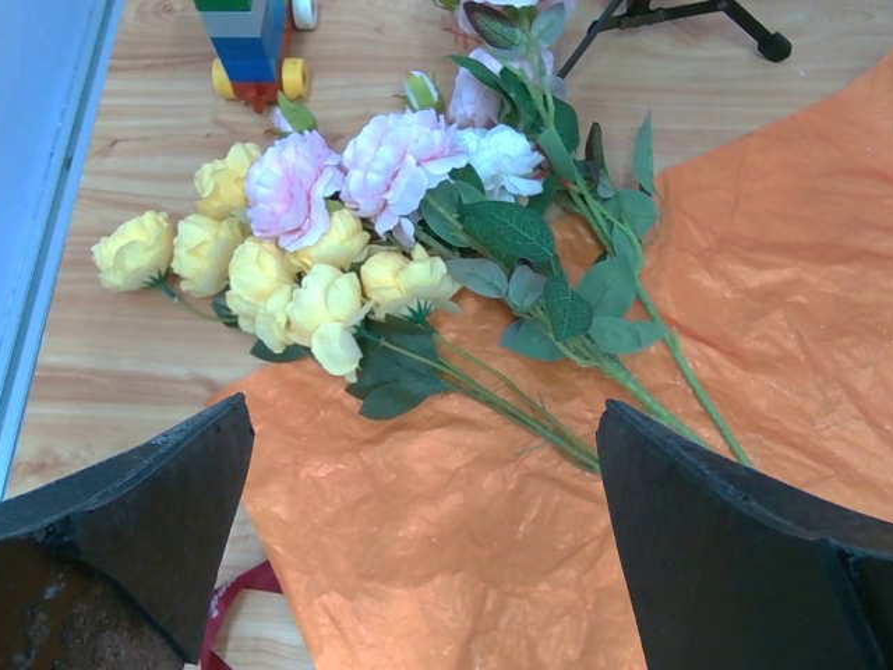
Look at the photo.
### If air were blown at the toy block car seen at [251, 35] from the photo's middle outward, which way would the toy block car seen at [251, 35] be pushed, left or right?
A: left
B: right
A

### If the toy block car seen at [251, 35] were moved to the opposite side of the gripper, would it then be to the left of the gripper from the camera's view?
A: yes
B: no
B

